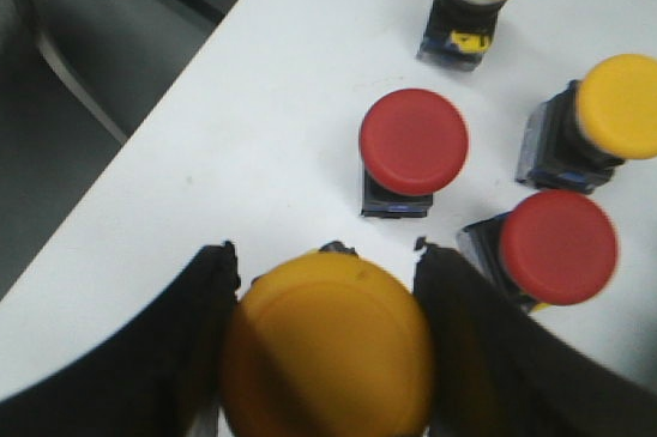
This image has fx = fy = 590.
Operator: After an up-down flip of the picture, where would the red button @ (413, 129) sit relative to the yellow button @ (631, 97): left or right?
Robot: Left.
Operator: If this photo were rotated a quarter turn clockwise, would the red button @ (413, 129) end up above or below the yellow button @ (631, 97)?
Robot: Above.
